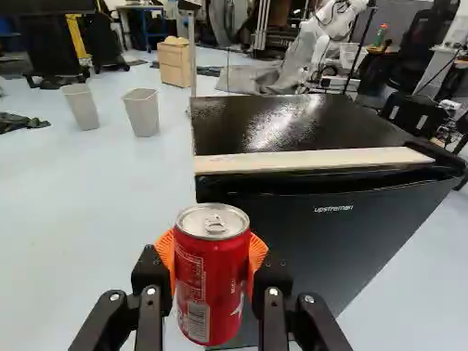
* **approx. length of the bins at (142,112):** 0.44 metres
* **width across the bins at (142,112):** 0.27 metres
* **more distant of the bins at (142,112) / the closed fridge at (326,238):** The bins
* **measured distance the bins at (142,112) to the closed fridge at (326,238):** 2.00 metres
